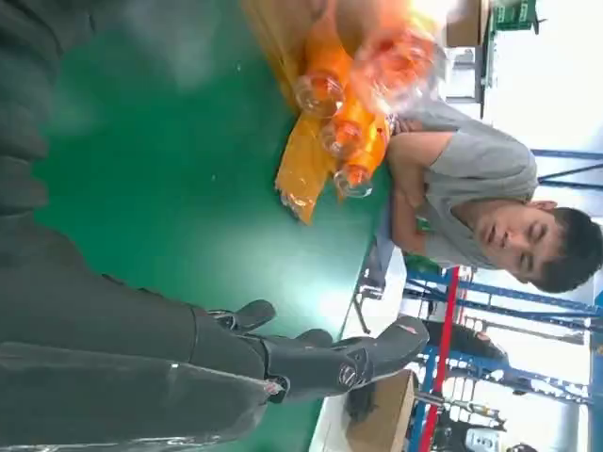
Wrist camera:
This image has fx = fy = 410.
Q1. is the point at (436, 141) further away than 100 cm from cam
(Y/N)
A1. N

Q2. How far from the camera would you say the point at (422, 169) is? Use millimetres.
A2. Close to 884 mm.

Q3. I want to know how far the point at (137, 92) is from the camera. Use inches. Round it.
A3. 12 in or so.

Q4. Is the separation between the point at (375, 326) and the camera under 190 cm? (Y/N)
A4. Y

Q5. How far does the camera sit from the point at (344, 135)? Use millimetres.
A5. The camera is 551 mm from the point at (344, 135).

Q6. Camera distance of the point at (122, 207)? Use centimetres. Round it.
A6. Somewhere near 30 cm.

